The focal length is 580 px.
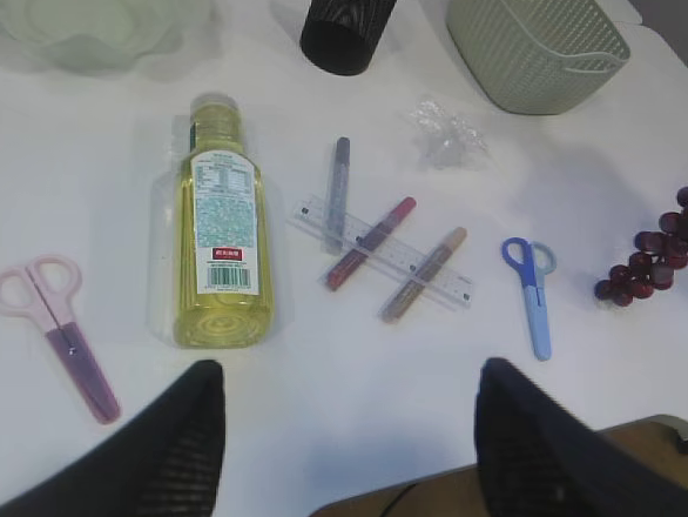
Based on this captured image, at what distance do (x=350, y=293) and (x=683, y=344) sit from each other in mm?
330

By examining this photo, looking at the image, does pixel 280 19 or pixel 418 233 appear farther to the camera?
pixel 280 19

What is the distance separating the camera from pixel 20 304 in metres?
0.369

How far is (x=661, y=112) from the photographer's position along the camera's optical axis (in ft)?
2.579

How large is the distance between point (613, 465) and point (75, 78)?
1.695ft

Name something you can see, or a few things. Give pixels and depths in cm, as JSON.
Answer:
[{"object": "bottle", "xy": [223, 236], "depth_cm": 37.3}]

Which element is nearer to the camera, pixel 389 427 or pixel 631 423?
pixel 389 427

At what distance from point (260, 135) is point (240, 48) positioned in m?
0.119

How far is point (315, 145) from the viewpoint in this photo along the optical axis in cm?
53.6

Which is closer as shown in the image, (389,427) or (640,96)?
(389,427)

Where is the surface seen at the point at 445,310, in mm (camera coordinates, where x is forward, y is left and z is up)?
(477, -84, -43)

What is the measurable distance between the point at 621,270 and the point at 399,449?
0.262 metres

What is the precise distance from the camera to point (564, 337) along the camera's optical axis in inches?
19.83

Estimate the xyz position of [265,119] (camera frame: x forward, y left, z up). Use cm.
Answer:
(53.4, 7.2, 12.9)

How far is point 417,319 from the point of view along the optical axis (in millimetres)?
464

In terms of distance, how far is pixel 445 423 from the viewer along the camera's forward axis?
42.1 centimetres

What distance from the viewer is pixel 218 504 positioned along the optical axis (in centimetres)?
34.4

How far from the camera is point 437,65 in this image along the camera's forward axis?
0.677 metres
